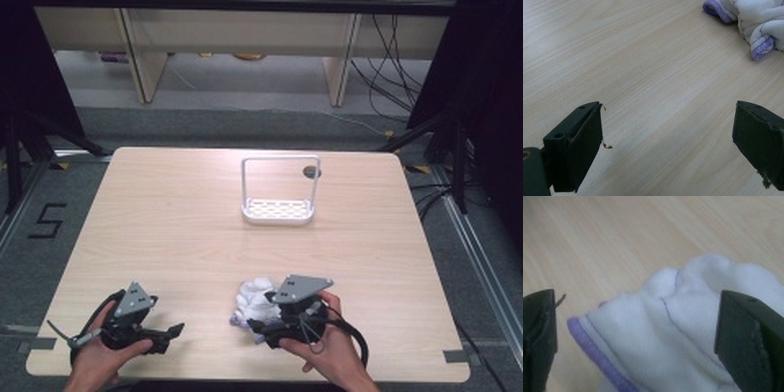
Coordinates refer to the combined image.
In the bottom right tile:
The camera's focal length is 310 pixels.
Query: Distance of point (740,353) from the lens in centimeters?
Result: About 9.1 centimetres from the camera.
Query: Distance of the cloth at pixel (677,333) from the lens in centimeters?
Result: About 14.3 centimetres from the camera.
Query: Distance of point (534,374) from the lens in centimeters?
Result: About 7.0 centimetres from the camera.
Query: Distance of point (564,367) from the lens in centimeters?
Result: About 17.7 centimetres from the camera.
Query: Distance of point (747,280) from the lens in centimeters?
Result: About 14.6 centimetres from the camera.
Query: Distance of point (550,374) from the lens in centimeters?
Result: About 17.4 centimetres from the camera.
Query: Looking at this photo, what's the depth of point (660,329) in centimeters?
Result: Roughly 14.5 centimetres.
